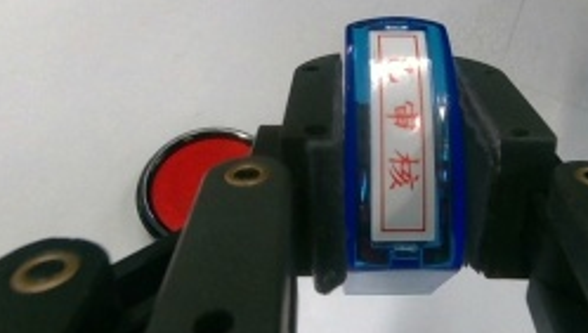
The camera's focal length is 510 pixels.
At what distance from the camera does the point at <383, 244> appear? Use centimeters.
9.6 cm
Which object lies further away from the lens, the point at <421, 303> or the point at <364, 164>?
the point at <421, 303>
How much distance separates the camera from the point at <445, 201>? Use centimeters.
9.5 cm
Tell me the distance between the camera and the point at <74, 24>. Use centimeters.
32.0 cm
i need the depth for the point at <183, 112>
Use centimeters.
28.5 cm
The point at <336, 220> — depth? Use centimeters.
9.1 cm
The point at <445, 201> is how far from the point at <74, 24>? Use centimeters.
29.0 cm
